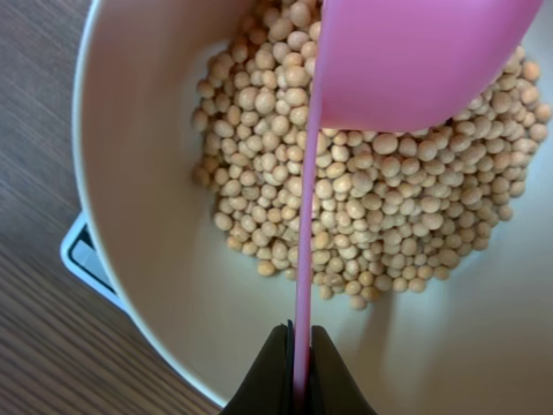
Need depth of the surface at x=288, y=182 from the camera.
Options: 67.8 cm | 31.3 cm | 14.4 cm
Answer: 14.4 cm
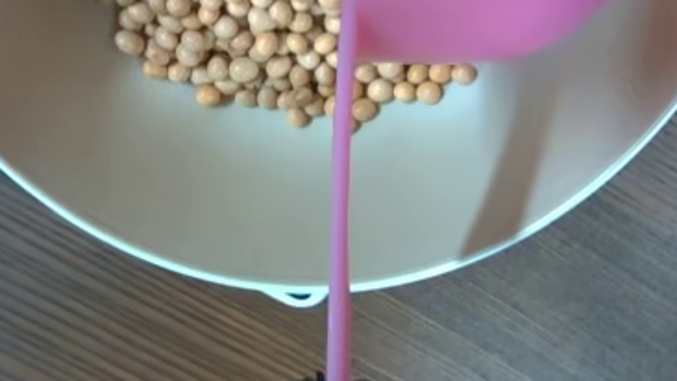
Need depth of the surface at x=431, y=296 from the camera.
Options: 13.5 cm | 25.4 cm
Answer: 25.4 cm
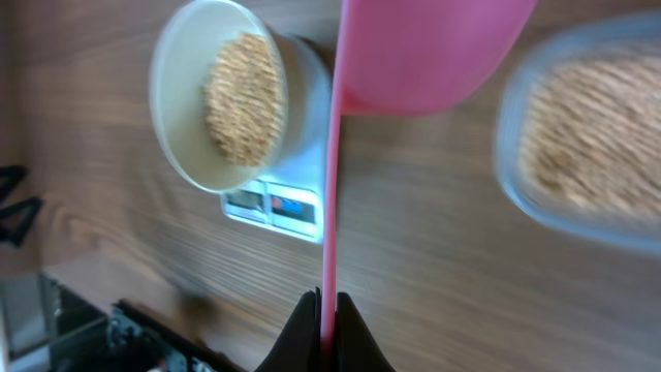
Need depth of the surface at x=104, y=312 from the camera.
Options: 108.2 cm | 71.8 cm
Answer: 71.8 cm
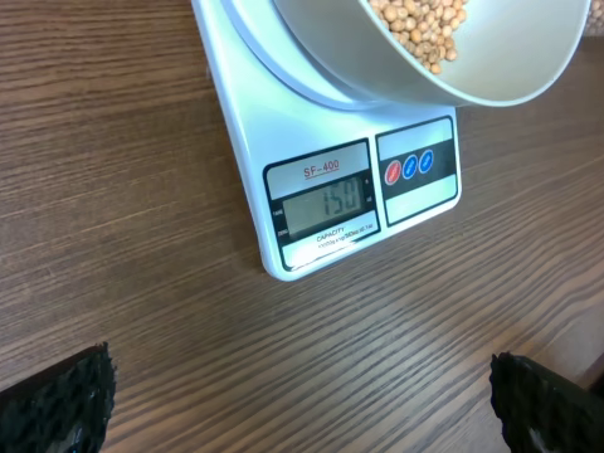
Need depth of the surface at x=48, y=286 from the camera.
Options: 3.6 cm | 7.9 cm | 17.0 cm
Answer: 17.0 cm
